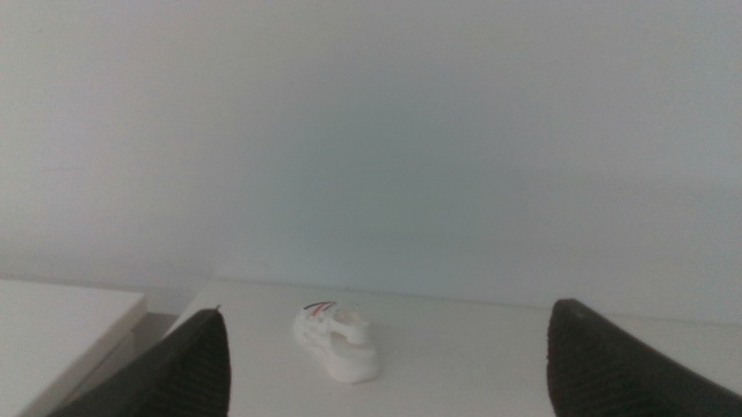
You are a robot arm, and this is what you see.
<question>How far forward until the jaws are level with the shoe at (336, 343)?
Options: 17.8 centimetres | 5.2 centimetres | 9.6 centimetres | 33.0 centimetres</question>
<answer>33.0 centimetres</answer>
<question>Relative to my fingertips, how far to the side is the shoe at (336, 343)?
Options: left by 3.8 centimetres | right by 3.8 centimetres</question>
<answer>left by 3.8 centimetres</answer>
